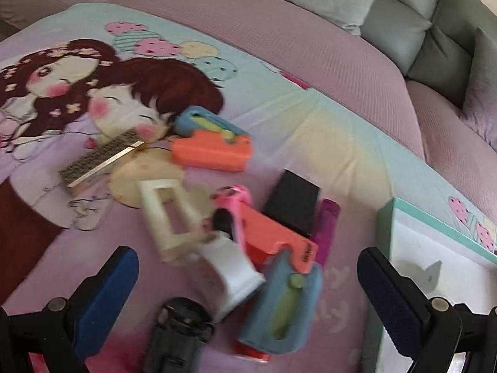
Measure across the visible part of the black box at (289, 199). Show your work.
Real size ≈ 3.9 cm
Edge pixels: (272, 190), (315, 214)
Apparent size = √((315 - 272)² + (214 - 190)²) = 49 px
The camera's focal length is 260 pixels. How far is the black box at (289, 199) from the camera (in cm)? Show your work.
Depth = focal length · real size / apparent size = 260 · 3.9 / 49 = 20.7 cm
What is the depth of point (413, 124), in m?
0.46
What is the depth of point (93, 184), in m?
0.18
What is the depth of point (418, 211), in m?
0.23
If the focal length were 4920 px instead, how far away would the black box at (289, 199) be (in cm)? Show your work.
Depth = focal length · real size / apparent size = 4920 · 3.9 / 49 = 391.6 cm
